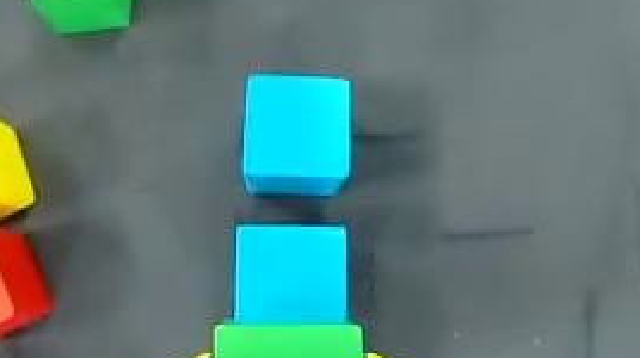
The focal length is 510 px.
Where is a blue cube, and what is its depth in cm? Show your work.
Position in the image: (294, 113)
Edges: (244, 134), (349, 134)
Size in the image = 349 - 244 = 105 px
Real size ≈ 3.0 cm
Distance from the camera = focal length * real size / size in the image = 510 * 3.0 / 105 = 14.6 cm
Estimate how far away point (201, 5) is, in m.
0.180
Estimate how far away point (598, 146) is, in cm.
18.1
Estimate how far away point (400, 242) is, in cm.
16.8
